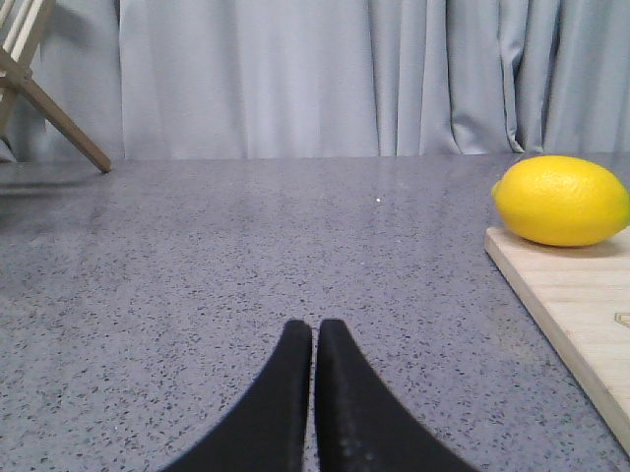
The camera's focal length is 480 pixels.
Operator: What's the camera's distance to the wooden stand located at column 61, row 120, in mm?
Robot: 551 mm
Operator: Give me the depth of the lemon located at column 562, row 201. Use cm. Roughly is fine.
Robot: 32 cm
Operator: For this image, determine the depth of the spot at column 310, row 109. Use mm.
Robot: 694 mm
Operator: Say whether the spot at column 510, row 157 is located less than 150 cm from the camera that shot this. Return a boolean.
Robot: true
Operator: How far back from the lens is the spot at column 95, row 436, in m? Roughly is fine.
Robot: 0.22 m
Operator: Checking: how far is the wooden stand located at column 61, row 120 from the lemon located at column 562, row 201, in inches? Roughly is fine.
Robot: 20 in
